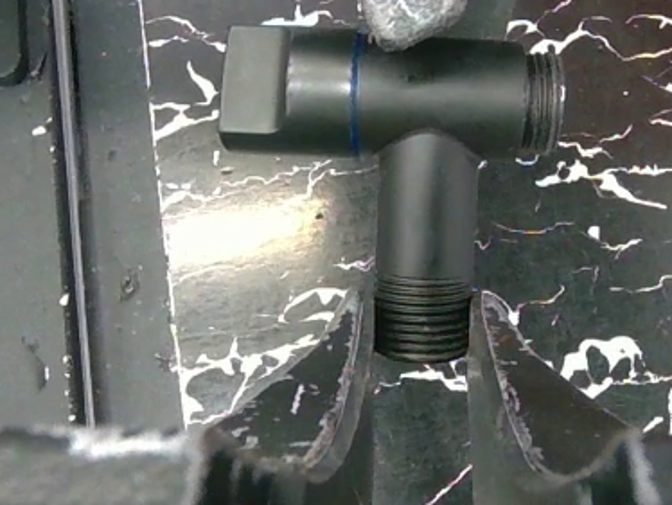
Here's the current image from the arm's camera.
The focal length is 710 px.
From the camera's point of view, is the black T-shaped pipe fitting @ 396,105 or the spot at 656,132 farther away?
the spot at 656,132
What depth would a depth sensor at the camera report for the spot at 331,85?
approximately 12.6 cm
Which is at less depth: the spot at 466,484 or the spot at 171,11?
the spot at 466,484
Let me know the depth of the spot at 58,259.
approximately 32.8 cm
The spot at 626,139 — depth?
approximately 33.2 cm
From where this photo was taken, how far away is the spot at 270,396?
approximately 9.3 cm
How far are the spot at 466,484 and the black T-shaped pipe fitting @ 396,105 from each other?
approximately 22.0 cm
